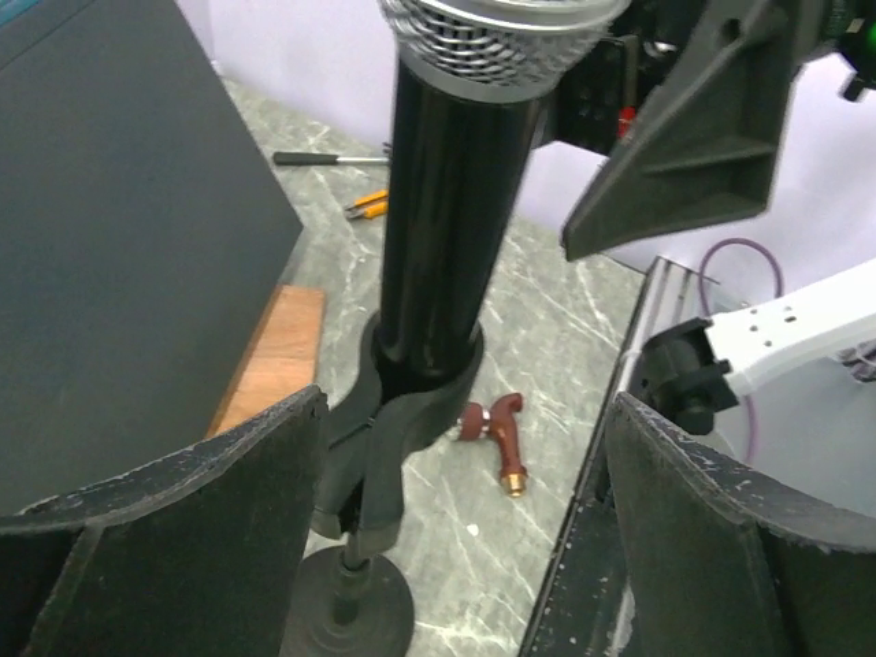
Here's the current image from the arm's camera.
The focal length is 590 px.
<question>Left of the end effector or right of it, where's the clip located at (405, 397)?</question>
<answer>Left.</answer>
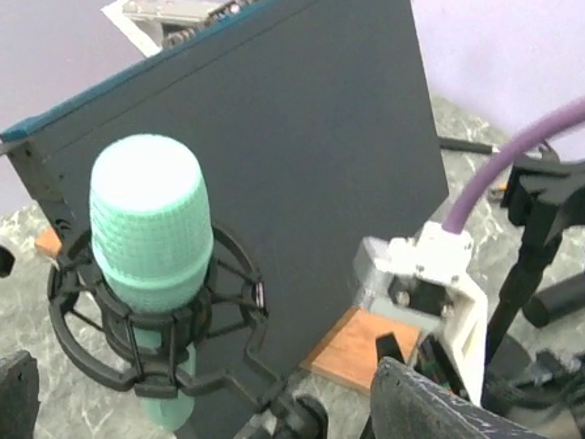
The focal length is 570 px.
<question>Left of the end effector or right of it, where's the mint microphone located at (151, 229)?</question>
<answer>Left.</answer>
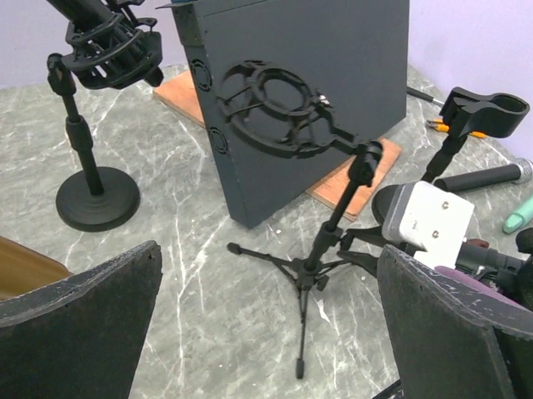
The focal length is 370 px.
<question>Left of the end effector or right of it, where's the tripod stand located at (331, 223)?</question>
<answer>Right.</answer>
